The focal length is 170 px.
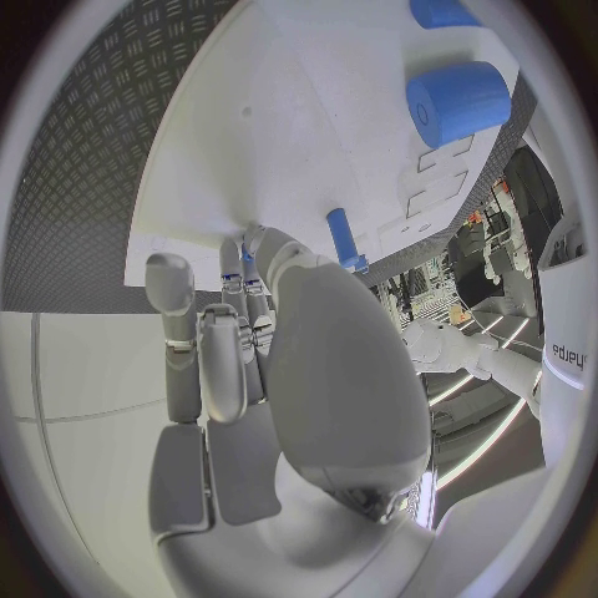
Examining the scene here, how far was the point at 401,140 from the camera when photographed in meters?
0.08

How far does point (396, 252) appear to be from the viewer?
0.33 meters

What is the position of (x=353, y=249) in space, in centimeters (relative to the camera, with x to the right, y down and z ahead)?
(4.7, -3.1, 12.5)

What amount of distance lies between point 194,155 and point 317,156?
72 millimetres

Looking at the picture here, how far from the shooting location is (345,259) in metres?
0.12

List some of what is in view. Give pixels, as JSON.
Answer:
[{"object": "thick blue cylinder", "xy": [459, 101]}]

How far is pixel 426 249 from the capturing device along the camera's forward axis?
15.17 inches

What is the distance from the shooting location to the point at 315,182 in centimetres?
11.2

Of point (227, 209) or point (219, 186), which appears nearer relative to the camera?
point (219, 186)

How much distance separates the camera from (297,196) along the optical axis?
12.0 cm

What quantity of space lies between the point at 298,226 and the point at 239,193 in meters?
0.07

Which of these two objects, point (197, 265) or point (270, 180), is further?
point (197, 265)

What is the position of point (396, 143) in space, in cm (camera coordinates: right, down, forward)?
(7.4, -8.8, 8.6)

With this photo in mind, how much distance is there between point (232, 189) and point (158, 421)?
1200mm

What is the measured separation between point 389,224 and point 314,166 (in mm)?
146

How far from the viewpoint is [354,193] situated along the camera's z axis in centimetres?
13.0

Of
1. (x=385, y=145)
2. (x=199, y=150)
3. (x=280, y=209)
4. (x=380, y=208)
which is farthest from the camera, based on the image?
(x=380, y=208)

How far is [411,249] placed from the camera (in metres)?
0.34
